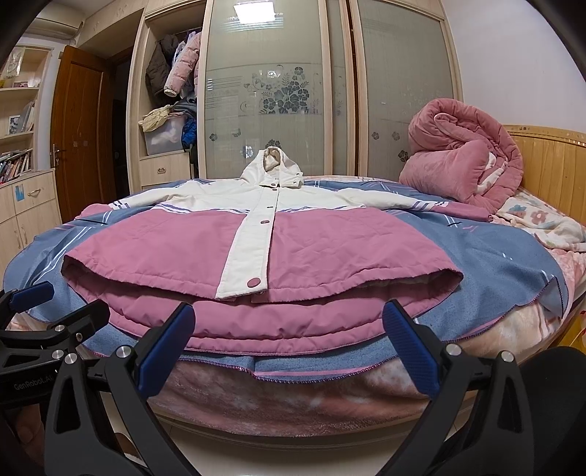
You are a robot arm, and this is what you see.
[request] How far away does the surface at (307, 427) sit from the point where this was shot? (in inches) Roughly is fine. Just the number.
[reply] 8
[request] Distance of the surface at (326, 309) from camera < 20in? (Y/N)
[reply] Y.
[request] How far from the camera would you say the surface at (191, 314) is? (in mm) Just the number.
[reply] 103
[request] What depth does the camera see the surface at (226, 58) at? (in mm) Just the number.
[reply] 1021
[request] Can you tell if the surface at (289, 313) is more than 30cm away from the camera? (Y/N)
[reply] N.
